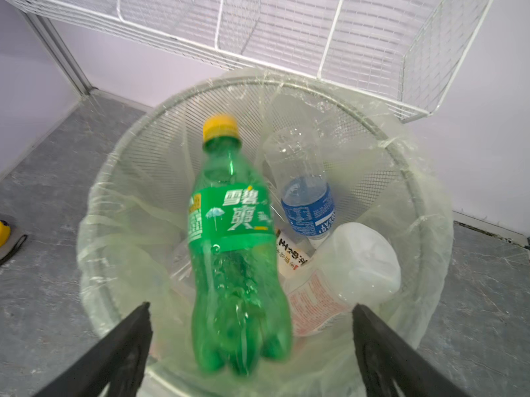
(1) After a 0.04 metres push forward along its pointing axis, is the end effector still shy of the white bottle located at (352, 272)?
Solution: Yep.
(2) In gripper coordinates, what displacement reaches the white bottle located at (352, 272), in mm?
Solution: Right by 66 millimetres, down by 28 millimetres, forward by 55 millimetres.
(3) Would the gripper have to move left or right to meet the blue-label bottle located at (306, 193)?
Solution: Right.
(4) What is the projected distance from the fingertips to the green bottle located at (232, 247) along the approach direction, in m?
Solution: 0.047 metres.
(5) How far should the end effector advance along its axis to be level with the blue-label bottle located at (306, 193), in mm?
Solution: 169 millimetres.
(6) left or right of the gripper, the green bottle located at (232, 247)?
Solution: Left.
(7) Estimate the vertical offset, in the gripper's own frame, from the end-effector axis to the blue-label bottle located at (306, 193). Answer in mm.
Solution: Down by 27 millimetres.
